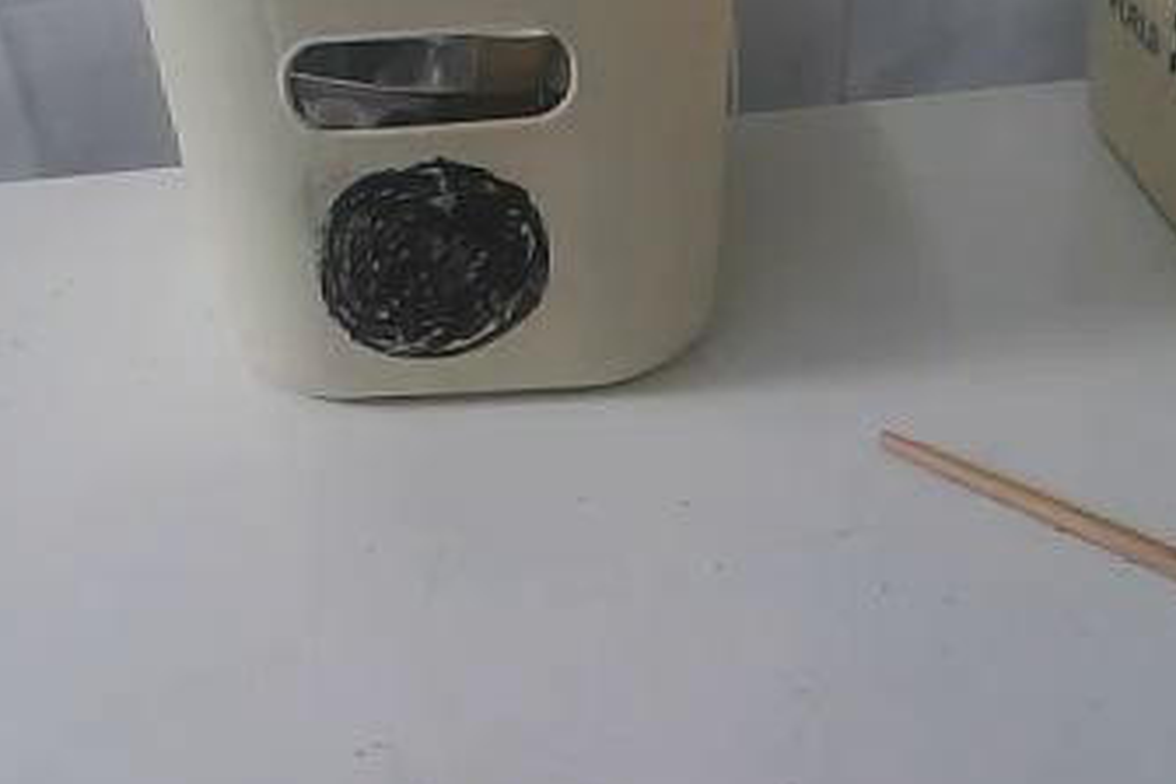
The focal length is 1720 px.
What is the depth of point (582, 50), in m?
0.45
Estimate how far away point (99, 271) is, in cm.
63.9
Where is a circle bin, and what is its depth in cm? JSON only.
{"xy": [516, 236], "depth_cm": 48.7}
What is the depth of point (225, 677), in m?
0.42
